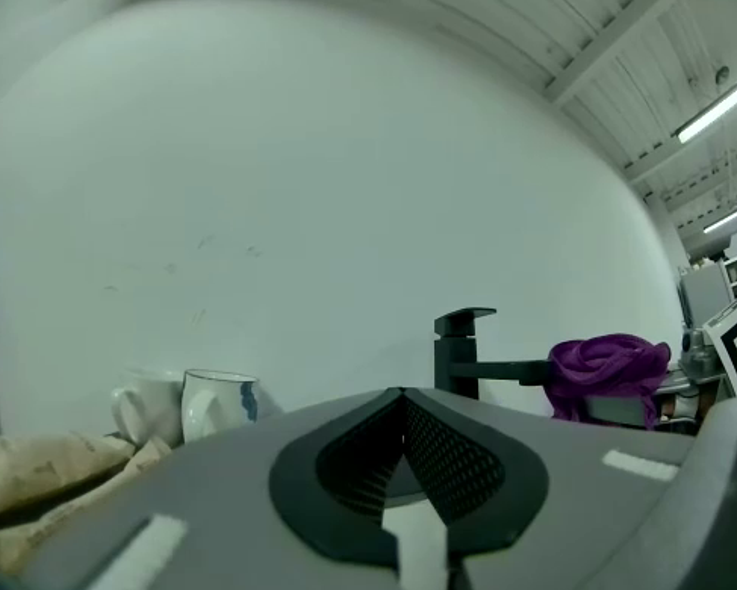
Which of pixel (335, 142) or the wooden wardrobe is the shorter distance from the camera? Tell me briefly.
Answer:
I don't see a wooden wardrobe.
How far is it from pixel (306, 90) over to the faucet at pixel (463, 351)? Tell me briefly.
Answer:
My estimate is 62.0 centimeters.
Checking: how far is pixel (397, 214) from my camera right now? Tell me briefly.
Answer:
Roughly 37.1 centimeters from the viewpoint.
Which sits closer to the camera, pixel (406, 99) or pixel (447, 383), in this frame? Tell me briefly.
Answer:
Looks like pixel (447, 383).
